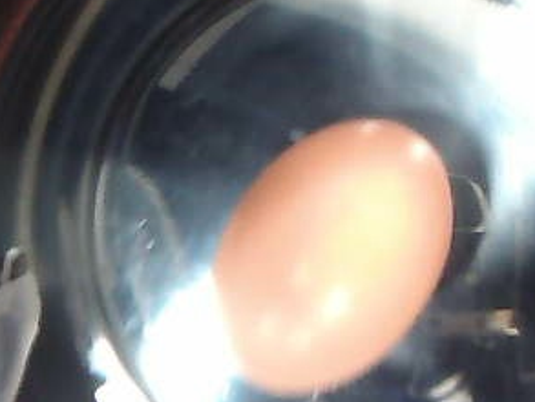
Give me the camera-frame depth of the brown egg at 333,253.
15 cm
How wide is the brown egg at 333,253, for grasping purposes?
4 cm
